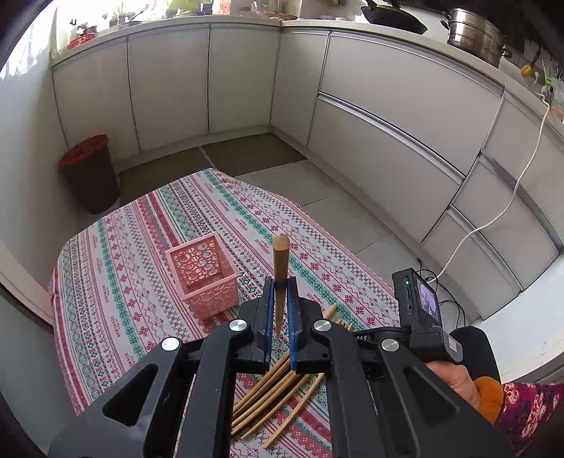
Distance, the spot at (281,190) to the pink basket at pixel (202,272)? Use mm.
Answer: ~683 mm
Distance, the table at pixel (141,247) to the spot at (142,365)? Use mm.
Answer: ~388 mm
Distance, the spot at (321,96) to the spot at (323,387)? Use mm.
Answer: ~1036 mm
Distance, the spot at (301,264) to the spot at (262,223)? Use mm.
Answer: ~121 mm
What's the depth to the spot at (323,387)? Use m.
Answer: ~0.245 m
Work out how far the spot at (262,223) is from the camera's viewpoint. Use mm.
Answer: ~446 mm
